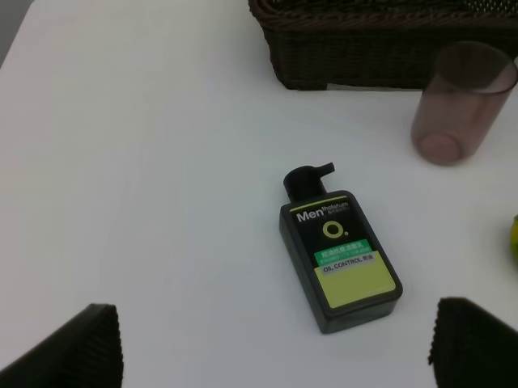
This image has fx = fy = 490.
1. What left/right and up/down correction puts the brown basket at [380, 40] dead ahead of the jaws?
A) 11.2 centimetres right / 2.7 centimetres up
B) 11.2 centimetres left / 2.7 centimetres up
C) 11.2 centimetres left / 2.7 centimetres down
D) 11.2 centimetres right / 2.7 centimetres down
A
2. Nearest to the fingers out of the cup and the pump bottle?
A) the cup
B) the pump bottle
B
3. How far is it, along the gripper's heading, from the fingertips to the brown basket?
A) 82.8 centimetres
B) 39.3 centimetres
B
